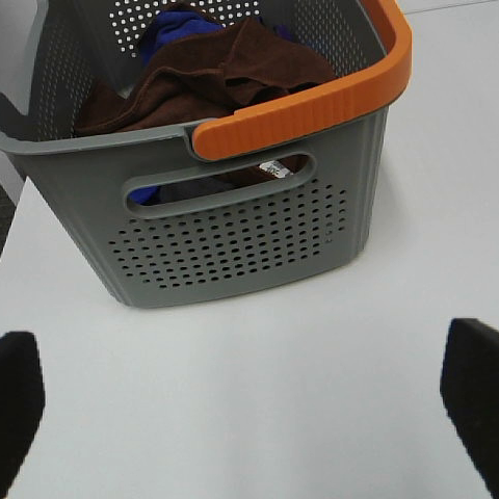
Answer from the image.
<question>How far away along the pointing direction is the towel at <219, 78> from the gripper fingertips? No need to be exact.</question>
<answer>14 inches</answer>
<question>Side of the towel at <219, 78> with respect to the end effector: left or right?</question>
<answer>left</answer>
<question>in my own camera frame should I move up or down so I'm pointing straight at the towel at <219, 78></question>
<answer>up</answer>
